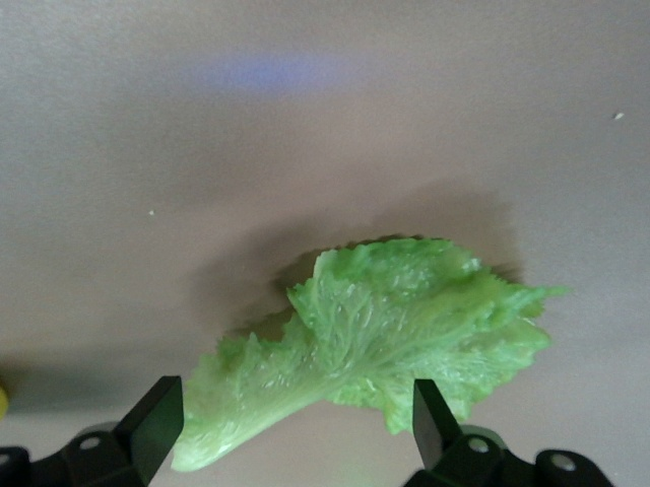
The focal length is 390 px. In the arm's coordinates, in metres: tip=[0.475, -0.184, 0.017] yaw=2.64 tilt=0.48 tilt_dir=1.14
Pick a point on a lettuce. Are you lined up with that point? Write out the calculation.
Lettuce: pixel (396, 311)
Going straight down, the gripper lands at: (301, 388)
Error right in the image ≈ 0.040 m
Error up in the image ≈ 0.032 m
Image right, in the arm's axes = (cos(yaw), sin(yaw)) = (cos(2.64), sin(2.64)) = (-0.877, 0.481)
Image up, in the arm's axes = (-sin(yaw), cos(yaw)) = (-0.481, -0.877)
Move = error right × image right + error up × image up = 0.040 × (-0.877, 0.481) + 0.032 × (-0.481, -0.877) = (-0.050, -0.009) m
Goal = tip + move = (0.475, -0.184) + (-0.050, -0.009) = (0.425, -0.193) m
Length of the move = √((-0.050)² + (-0.009)²) = 0.051 m
Lined up (within 0.02 m)? 0.051 ≥ 0.02, so no
